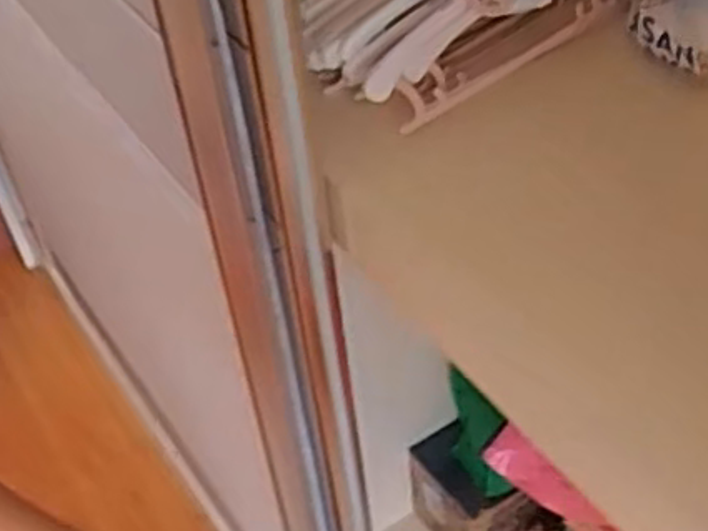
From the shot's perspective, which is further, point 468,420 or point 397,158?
point 468,420

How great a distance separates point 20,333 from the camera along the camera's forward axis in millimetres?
2097

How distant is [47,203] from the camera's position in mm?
1840

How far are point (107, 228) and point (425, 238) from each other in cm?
118.0

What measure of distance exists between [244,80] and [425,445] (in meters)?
0.706

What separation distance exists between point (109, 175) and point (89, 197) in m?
0.068

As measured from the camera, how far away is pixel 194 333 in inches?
74.63

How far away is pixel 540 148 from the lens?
0.788 metres

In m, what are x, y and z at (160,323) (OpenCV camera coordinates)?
(-0.348, 0.105, 1.900)

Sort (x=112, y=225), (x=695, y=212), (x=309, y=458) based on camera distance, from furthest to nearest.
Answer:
(x=112, y=225) > (x=309, y=458) > (x=695, y=212)

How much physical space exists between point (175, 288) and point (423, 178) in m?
1.148

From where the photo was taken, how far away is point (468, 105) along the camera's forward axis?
31.68 inches

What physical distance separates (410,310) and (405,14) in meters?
0.228

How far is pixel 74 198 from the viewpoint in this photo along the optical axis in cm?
181.7

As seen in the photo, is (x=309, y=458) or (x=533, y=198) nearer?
(x=533, y=198)

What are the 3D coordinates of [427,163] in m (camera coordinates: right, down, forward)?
(0.058, -0.080, 0.790)

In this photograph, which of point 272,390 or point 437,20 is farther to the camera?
point 272,390

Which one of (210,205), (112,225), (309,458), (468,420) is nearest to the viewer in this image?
(210,205)

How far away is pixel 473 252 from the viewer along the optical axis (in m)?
0.758

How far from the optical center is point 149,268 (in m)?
1.858

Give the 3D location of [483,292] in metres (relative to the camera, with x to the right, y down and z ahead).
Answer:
(0.097, 0.020, 0.748)

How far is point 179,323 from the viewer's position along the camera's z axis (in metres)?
1.884

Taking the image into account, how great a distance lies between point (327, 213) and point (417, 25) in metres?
0.160
